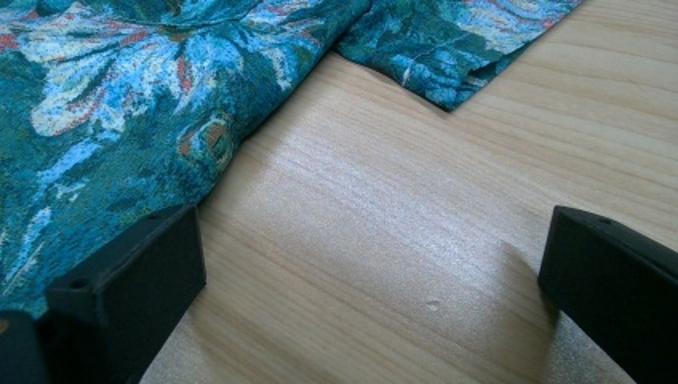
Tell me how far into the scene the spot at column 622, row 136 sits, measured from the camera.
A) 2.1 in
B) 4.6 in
B) 4.6 in

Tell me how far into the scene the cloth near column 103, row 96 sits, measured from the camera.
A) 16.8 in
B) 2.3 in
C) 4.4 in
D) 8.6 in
C) 4.4 in

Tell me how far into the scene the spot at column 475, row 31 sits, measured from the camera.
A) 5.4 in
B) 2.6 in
A) 5.4 in

